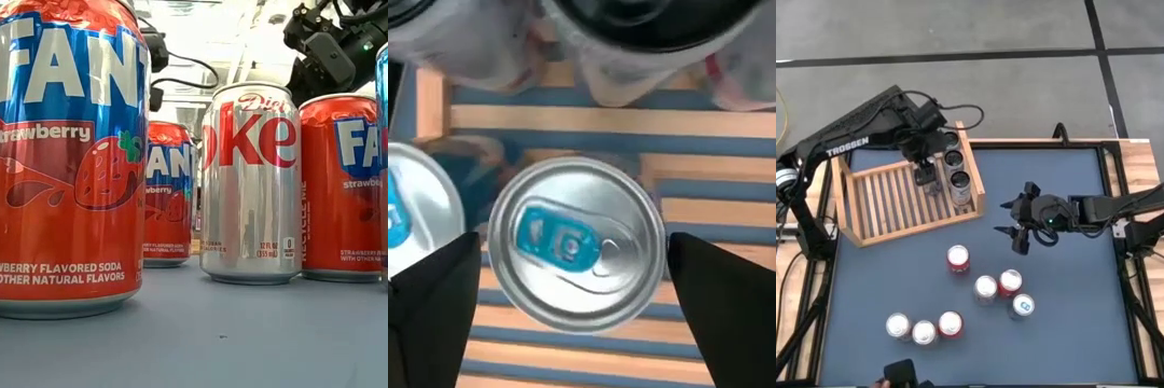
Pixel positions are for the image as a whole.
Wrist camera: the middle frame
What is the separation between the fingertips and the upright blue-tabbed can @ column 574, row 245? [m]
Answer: approx. 0.005 m
